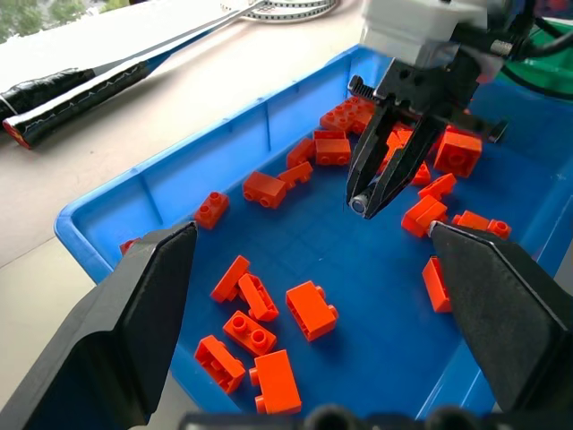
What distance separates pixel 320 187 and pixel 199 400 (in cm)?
18.8

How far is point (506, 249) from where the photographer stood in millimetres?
75

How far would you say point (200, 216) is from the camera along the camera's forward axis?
0.25m

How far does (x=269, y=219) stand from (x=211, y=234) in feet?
0.14

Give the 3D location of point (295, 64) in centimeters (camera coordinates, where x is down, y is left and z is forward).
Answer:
(-18.9, -1.1, 42.5)

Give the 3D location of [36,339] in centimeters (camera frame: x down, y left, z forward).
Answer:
(7.1, 14.8, 20.8)

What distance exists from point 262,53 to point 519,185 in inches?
12.90

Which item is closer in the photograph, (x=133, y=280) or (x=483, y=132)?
(x=133, y=280)

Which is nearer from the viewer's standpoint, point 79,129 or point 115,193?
point 115,193

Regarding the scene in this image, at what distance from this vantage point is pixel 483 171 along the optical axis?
0.30 meters

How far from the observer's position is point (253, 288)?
211 millimetres

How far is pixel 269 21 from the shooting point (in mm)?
503

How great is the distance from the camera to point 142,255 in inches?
2.96

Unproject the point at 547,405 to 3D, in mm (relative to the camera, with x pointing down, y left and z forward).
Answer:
(33, -46, 62)

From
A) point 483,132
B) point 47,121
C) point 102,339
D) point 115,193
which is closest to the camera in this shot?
point 102,339

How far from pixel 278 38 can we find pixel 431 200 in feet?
1.10

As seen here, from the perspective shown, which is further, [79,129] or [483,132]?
[79,129]

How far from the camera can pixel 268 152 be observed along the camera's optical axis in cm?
30.0

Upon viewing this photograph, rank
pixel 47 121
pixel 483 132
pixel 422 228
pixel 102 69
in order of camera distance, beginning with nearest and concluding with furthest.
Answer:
pixel 483 132 < pixel 422 228 < pixel 47 121 < pixel 102 69

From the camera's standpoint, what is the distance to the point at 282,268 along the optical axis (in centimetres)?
23.7

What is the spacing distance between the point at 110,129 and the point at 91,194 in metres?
0.17

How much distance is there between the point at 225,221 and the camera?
0.26 meters

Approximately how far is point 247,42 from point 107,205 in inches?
13.57
